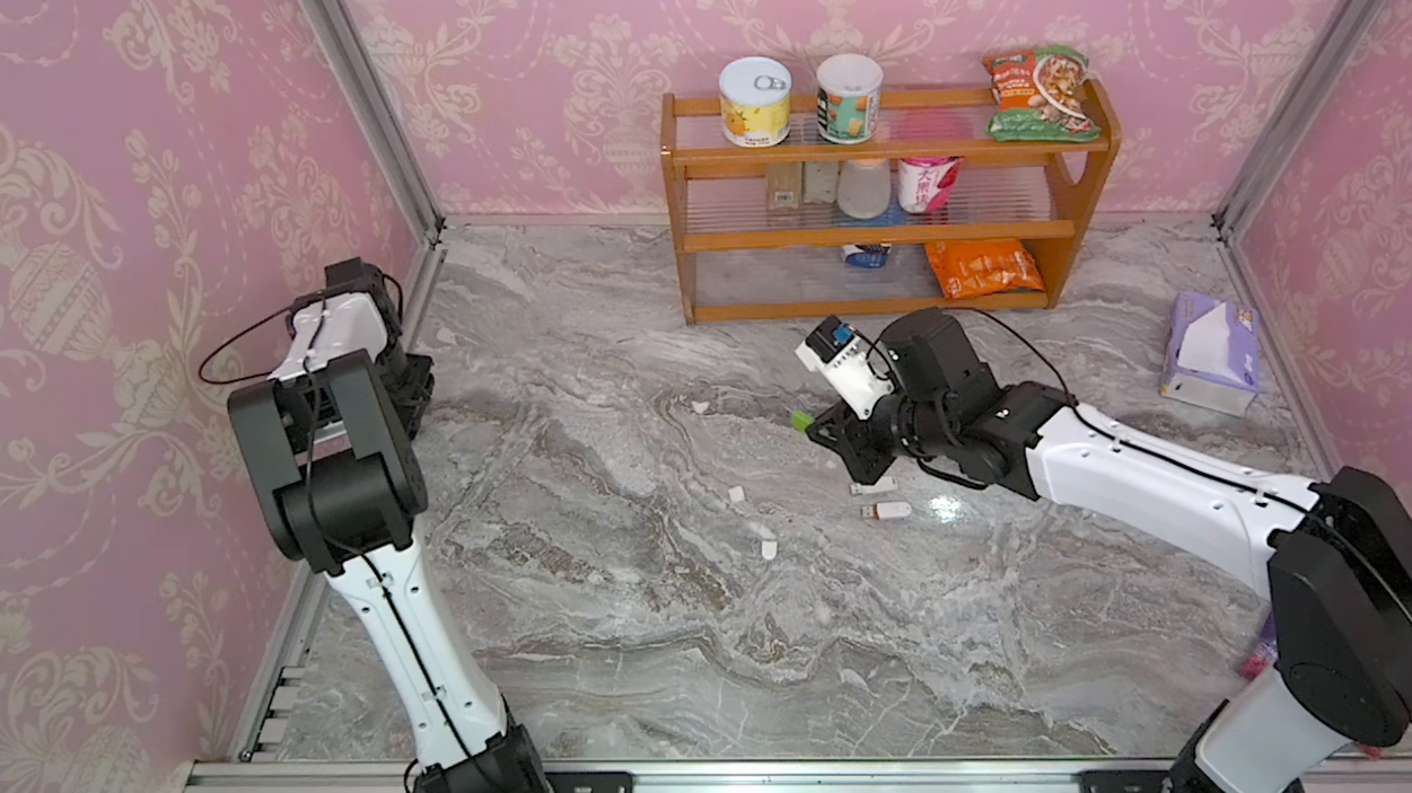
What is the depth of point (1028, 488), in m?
0.62
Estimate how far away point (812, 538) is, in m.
0.93
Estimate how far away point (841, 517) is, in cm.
93.9
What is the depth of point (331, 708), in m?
0.82
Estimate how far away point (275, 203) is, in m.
0.91
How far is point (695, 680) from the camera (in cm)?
83.2
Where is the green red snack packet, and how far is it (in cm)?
(1041, 95), 88.9 cm
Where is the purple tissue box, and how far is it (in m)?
(1213, 360), 0.998 m
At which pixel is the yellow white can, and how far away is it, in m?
(755, 91), 0.866 m
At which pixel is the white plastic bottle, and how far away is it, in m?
(864, 184), 1.007 m
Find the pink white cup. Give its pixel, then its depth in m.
(927, 185), 0.984 m
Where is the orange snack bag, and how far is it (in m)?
(966, 269), 1.114 m
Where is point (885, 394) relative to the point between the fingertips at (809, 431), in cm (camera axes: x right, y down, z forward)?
6.8, -4.6, -7.6
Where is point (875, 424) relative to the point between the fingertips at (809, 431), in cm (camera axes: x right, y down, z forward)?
5.6, -2.2, -9.9
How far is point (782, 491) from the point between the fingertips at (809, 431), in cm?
13.8
